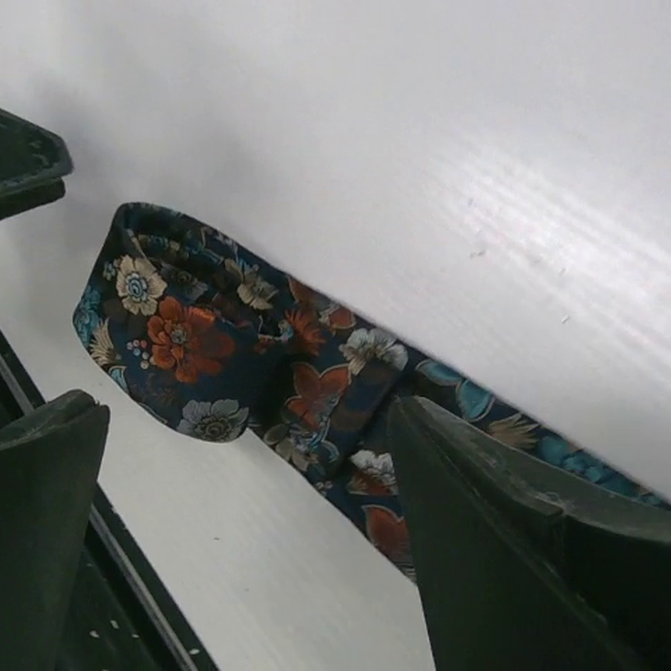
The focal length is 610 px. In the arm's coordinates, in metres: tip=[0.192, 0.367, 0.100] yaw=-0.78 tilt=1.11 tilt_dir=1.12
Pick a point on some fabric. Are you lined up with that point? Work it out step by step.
Fabric: at (228, 348)
Where the gripper would land if lowered vertically: (364, 410)
Offset right in the picture: about -0.036 m
Offset up in the picture: about 0.021 m
Picture right, in the arm's axes = (cos(yaw), sin(yaw)) = (cos(-0.78), sin(-0.78)) = (0.711, -0.703)
Picture up, in the arm's axes = (-sin(yaw), cos(yaw)) = (0.703, 0.711)
Move = offset right * picture right + offset up * picture up = -0.036 * (0.711, -0.703) + 0.021 * (0.703, 0.711) = (-0.011, 0.040) m
Goal = tip + move = (0.192, 0.367) + (-0.011, 0.040) = (0.181, 0.407) m
Length of the move = sqrt((-0.011)^2 + 0.040^2) = 0.041 m
Lined up (within 0.02 m)? 0.041 >= 0.02, so no
